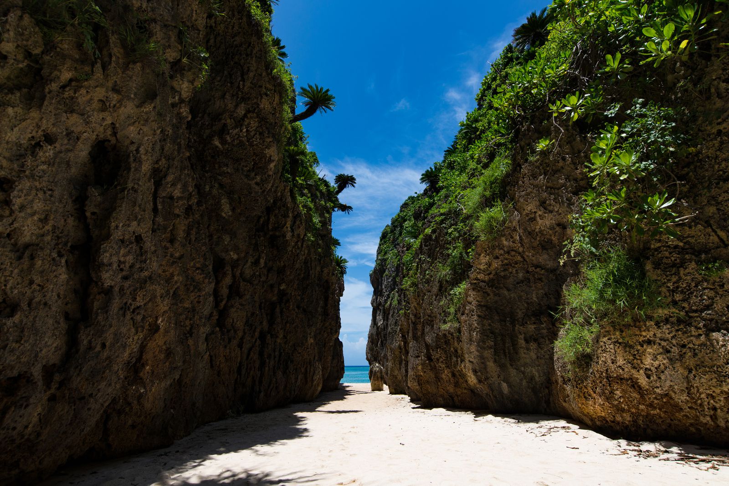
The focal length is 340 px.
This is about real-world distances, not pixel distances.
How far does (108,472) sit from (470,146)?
37.8 feet

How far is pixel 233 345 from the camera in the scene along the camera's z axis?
9570 millimetres

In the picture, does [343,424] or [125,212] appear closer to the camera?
[125,212]

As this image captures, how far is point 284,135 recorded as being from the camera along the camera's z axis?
427 inches

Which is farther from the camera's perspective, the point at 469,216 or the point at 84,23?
the point at 469,216

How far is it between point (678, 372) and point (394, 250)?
18863 mm

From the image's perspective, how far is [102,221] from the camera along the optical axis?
4.71 m

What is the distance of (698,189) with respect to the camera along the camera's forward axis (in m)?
4.71

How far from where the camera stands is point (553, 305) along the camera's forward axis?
7.38m

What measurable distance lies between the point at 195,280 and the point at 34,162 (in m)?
4.06

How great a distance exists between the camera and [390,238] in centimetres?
2586

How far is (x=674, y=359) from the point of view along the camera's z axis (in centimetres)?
444

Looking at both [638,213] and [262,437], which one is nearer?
[638,213]

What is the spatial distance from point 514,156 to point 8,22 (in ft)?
29.0

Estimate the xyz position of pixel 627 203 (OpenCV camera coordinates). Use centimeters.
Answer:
(375, -56, 482)

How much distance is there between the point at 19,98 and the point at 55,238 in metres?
1.59

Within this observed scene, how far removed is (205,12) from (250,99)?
2409mm

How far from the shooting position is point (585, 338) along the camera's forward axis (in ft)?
18.3

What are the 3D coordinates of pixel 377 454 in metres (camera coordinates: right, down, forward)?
(0.20, 3.11, 4.95)

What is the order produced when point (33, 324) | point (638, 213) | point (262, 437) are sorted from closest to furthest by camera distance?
point (33, 324) → point (638, 213) → point (262, 437)

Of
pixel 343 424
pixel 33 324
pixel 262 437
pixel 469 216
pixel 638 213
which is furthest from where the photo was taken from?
pixel 469 216

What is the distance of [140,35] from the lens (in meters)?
5.01

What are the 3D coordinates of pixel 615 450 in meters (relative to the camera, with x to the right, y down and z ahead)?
(3.39, 2.81, 4.57)
